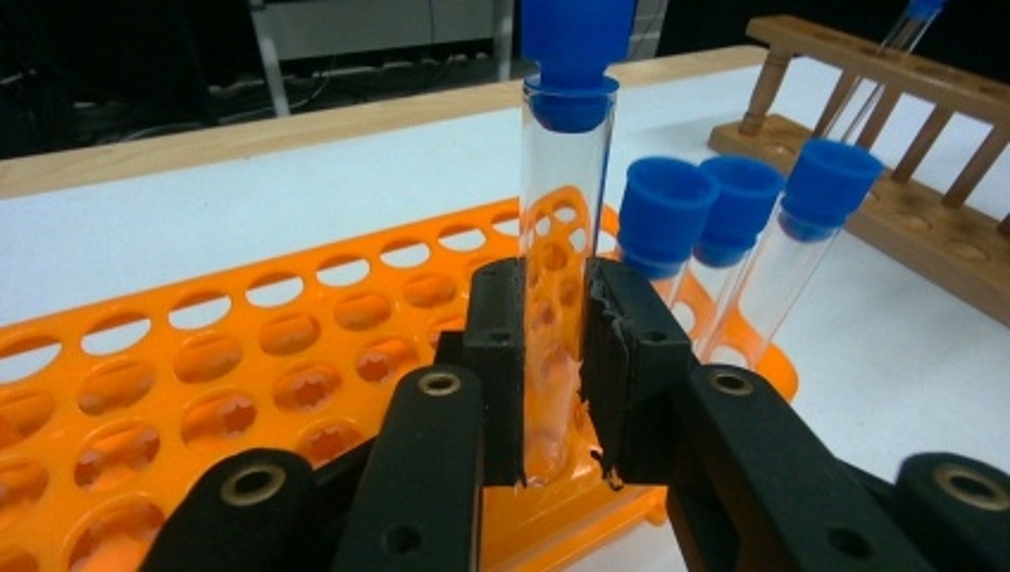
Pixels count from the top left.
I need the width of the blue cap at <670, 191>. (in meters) 0.015 meters.
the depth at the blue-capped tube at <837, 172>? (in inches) 4.2 inches.
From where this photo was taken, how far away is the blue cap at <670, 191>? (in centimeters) 9.2 centimeters.
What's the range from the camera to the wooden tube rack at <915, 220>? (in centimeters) 28.8 centimeters.
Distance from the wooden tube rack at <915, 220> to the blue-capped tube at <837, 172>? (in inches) 9.6 inches.
